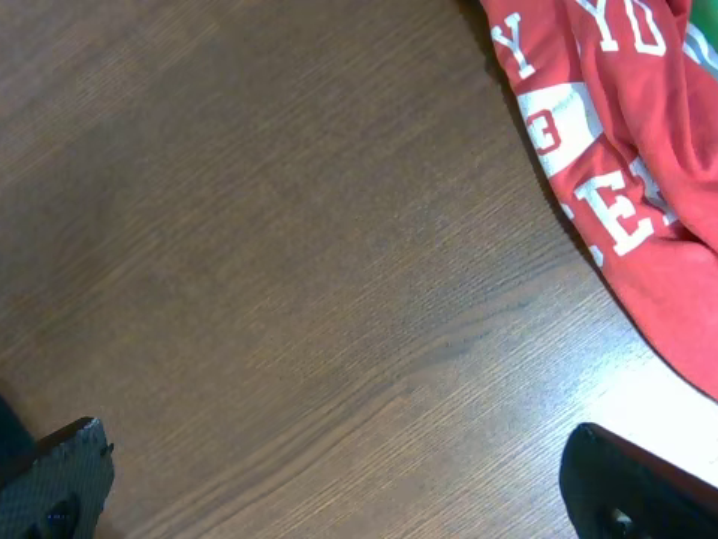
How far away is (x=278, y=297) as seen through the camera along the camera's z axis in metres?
0.322

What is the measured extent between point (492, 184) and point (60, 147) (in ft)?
0.983

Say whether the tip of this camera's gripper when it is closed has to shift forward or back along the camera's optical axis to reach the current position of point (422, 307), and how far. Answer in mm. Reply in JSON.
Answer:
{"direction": "forward", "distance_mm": 229}

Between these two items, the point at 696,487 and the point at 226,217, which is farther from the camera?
the point at 226,217

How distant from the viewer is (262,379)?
31.8 centimetres

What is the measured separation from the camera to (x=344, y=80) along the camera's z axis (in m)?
0.334

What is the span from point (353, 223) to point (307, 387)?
112 millimetres

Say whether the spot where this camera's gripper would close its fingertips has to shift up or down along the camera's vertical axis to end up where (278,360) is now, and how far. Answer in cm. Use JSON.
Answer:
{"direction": "down", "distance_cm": 2.5}

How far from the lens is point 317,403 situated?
31.8cm

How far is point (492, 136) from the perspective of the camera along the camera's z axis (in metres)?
0.333

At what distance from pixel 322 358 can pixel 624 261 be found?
201mm

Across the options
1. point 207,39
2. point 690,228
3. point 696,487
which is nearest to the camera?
point 696,487

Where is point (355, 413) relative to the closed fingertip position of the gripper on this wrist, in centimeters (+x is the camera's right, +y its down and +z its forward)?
(0.2, 6.0, 22.3)

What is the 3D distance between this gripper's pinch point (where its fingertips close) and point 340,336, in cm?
22.7

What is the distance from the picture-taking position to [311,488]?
314mm

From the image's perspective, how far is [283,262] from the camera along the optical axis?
0.324 meters

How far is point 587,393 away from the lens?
0.321 metres

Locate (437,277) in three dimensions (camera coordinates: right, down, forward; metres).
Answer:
(0.052, 0.005, 0.325)

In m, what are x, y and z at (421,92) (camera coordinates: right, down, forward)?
(0.042, -0.122, 0.334)

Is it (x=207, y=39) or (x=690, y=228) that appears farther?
(x=207, y=39)

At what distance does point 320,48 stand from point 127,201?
0.558ft

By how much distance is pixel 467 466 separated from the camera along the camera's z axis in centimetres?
31.7

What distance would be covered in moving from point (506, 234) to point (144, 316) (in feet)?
0.816

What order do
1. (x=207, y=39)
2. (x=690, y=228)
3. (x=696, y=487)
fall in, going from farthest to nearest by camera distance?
1. (x=207, y=39)
2. (x=690, y=228)
3. (x=696, y=487)

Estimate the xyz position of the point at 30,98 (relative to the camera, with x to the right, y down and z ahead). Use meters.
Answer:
(-0.233, -0.121, 0.329)

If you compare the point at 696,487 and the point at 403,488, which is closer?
the point at 696,487

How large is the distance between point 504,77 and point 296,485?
0.307 m
